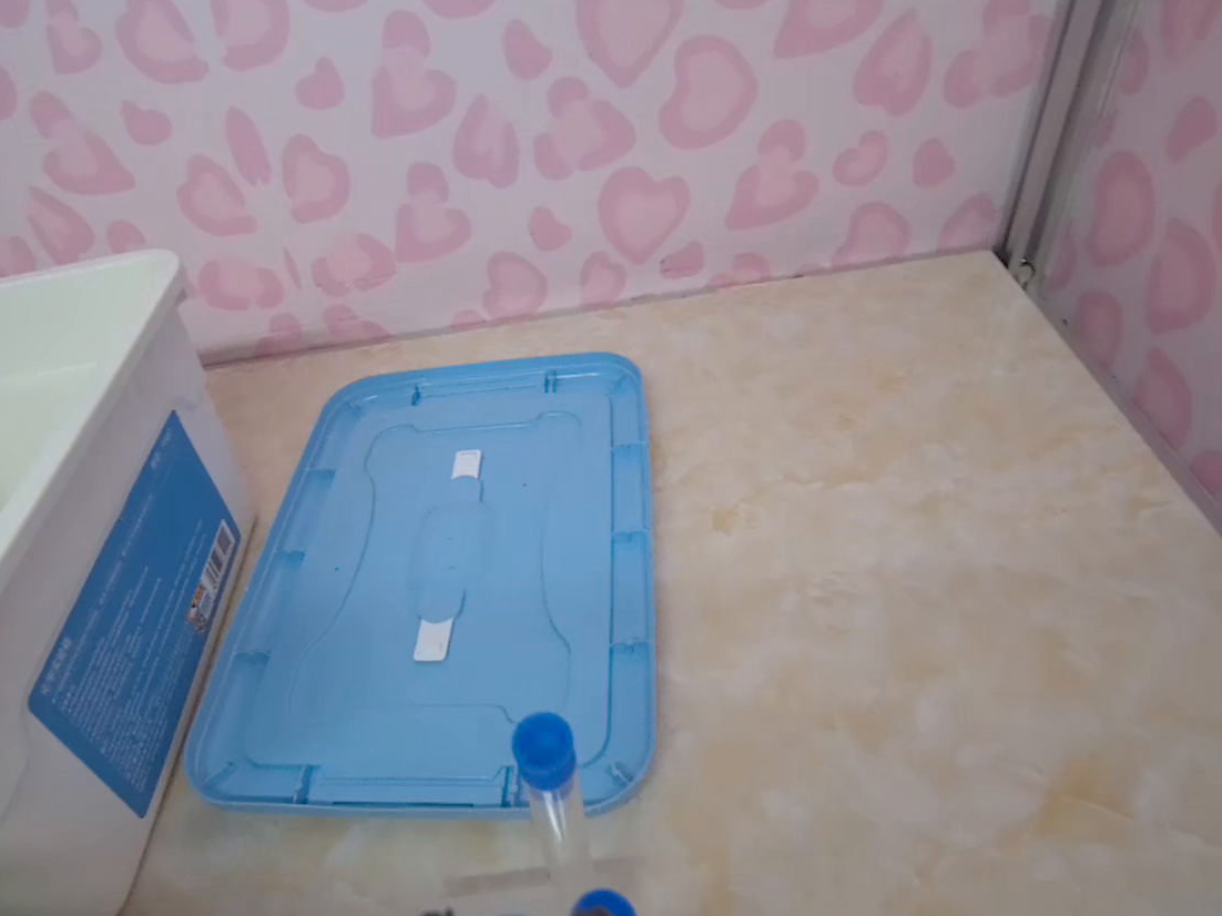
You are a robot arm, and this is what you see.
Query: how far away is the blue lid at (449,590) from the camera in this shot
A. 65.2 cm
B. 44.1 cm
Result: B
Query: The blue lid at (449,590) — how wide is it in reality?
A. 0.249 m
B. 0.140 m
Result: A
